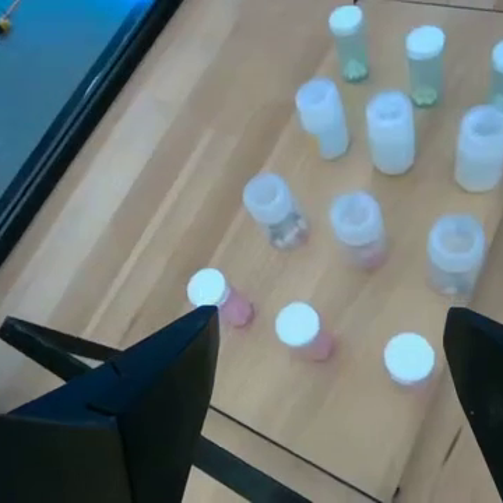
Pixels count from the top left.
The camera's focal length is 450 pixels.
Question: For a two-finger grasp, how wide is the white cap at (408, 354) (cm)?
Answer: That'd be about 2.6 cm.

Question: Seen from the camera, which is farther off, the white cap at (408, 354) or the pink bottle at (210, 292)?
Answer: Looks like the pink bottle.

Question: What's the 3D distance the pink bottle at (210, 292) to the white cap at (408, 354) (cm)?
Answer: Straight line: 12.8 cm.

